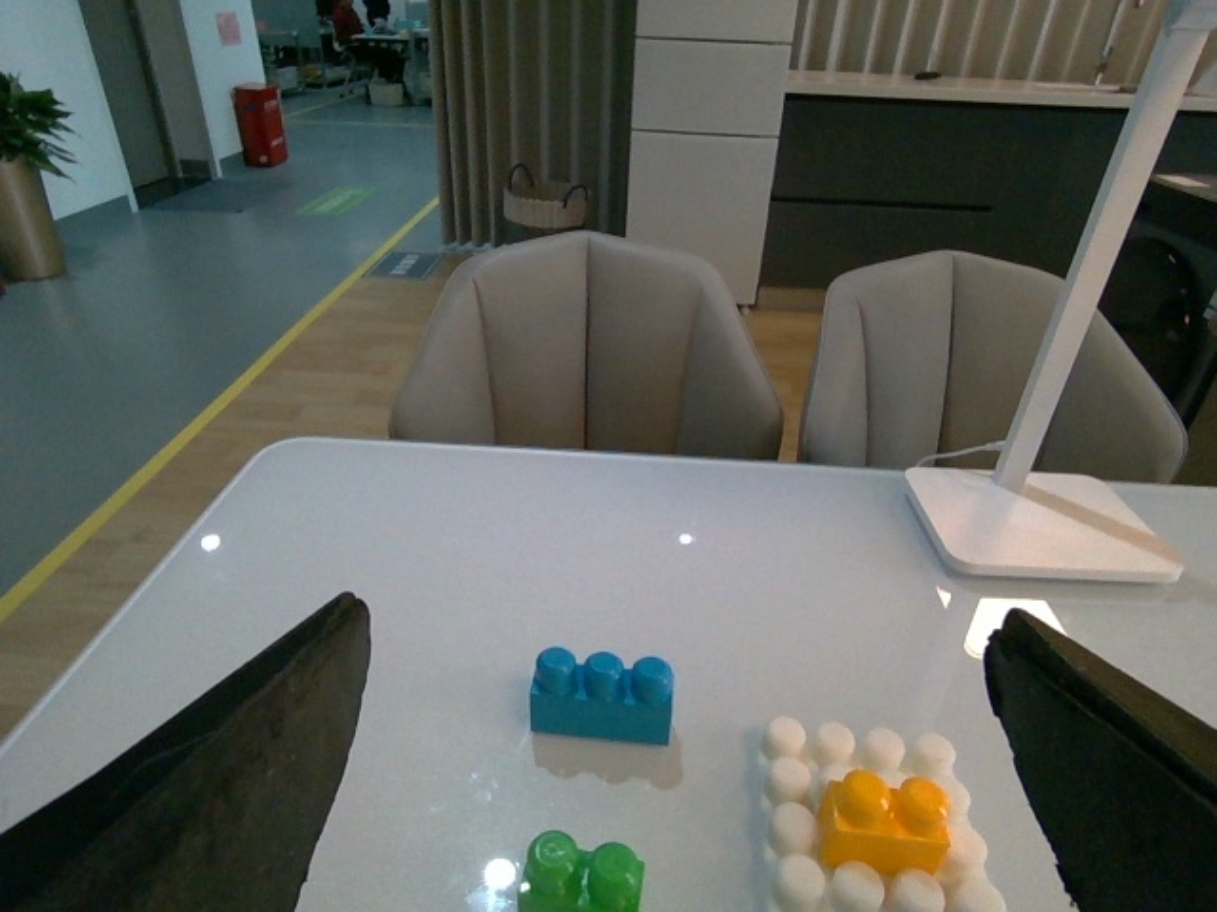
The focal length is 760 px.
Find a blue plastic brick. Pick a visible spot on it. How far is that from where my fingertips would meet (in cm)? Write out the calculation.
Where the fingertips would meet: at (673, 625), depth ≈ 10.2 cm
Blue plastic brick: at (598, 698), depth ≈ 49.4 cm
Ahead = object depth - fingertip depth = 49.4 - 10.2 = 39.2 cm
Right of the fingertips ≈ -1.4 cm
Down from the fingertips ≈ 13.0 cm
Straight-line distance = √(ahead² + right² + down²) = √(39.2² + (-1.4)² + 13.0²) = 41.3 cm
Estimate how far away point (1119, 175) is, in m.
0.63
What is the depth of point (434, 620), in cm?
62.5
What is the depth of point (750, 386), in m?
0.91
